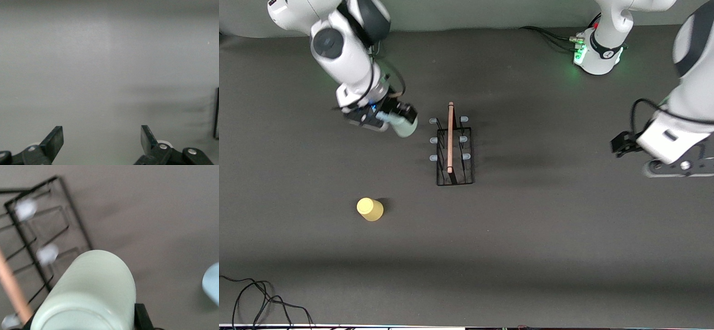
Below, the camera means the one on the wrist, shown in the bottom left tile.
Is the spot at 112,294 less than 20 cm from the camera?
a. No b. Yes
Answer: b
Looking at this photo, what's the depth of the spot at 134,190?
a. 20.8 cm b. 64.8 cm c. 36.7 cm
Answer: c
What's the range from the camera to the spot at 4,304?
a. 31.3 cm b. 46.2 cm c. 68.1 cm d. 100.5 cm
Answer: b
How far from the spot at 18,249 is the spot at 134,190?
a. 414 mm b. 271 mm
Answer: b
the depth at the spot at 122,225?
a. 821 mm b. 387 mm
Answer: b
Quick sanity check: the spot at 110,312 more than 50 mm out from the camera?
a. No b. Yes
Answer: b
